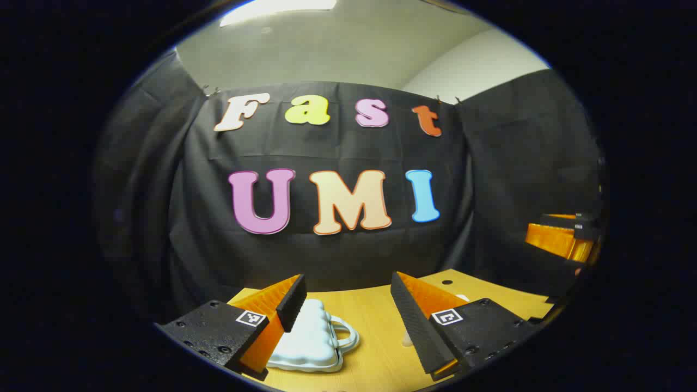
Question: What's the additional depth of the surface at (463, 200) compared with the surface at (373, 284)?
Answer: 12.4 centimeters

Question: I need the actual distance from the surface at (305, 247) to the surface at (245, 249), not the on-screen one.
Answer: 27.8 centimeters

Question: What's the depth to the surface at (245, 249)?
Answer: 63.6 centimeters

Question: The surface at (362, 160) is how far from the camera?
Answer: 74.2 centimeters

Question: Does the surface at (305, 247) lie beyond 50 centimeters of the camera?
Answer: Yes

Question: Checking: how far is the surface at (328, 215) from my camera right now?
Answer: 68.8 centimeters

